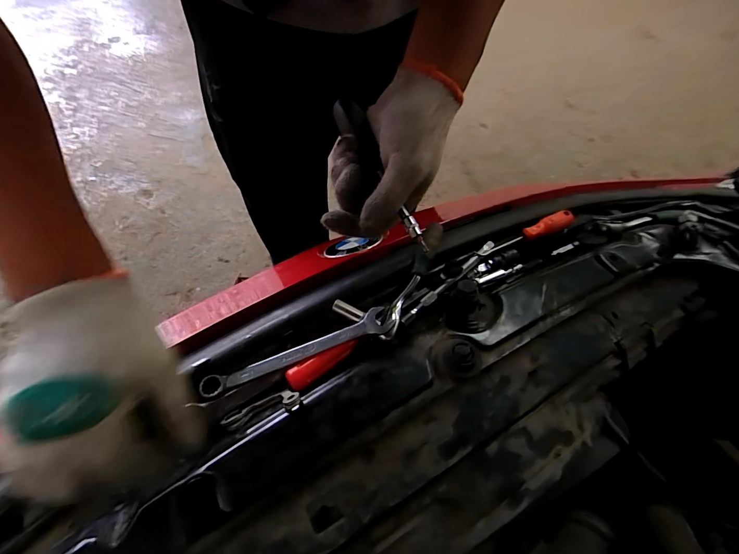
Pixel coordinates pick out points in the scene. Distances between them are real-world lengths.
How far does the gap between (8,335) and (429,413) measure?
57.00 inches

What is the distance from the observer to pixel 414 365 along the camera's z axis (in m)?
0.322

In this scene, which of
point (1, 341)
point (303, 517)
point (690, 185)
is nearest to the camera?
point (303, 517)

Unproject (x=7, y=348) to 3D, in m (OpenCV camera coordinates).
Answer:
(-1.148, 0.226, 1.095)

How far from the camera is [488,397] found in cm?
32.6

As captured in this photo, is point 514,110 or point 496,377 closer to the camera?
point 496,377

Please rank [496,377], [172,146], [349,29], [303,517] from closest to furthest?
[303,517] < [496,377] < [349,29] < [172,146]

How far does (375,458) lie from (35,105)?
0.389 metres

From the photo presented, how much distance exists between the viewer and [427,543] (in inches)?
10.93

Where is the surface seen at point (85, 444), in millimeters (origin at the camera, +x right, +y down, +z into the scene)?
(-170, 100, 207)

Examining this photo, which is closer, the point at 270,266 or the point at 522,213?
the point at 522,213

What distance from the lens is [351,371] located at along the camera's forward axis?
0.315 metres

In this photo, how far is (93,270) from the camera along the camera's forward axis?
255 millimetres

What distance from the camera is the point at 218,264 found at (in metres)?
1.243

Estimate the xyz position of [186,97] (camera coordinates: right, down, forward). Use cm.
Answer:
(-96.7, -94.8, 182.1)

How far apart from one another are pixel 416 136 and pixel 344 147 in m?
0.073

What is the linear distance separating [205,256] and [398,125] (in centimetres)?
114.2

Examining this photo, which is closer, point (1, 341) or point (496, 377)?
point (496, 377)

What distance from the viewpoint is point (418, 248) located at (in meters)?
0.380

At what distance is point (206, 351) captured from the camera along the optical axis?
32.7 centimetres

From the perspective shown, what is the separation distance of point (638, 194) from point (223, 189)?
4.855 feet

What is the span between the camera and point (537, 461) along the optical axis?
304 mm

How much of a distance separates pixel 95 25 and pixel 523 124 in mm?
2531
